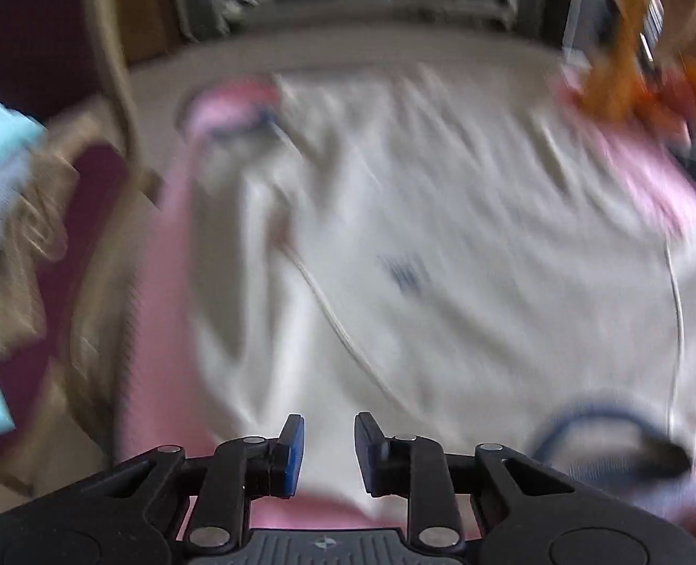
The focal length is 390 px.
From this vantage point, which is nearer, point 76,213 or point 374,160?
point 76,213

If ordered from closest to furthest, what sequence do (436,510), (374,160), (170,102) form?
1. (436,510)
2. (374,160)
3. (170,102)

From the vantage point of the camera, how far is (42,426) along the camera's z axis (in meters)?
0.20

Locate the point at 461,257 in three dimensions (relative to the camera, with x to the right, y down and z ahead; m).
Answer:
(0.085, -0.020, 0.290)

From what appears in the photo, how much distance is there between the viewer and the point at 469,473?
8.4 centimetres

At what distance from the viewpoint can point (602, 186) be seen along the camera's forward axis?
0.36m

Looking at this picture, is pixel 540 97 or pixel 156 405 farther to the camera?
pixel 540 97

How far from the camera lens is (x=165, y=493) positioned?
0.219 feet

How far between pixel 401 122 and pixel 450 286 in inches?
9.14

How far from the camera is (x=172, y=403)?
222mm

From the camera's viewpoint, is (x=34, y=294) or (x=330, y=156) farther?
(x=330, y=156)

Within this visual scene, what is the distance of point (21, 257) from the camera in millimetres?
196

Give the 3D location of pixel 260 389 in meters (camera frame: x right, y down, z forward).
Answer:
(-0.052, 0.063, 0.224)

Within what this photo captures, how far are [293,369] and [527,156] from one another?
335 mm

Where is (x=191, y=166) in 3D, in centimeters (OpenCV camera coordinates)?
(-16.1, -12.6, 37.9)

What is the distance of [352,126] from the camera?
1.327 ft

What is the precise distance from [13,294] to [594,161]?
569 millimetres

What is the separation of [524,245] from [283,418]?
0.23 m

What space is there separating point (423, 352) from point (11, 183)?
33.7 centimetres

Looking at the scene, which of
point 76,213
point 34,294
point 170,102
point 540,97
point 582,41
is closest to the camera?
point 34,294

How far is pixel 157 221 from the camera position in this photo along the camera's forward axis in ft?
1.08

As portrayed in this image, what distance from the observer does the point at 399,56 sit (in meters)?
1.55

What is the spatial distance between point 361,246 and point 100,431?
246 mm
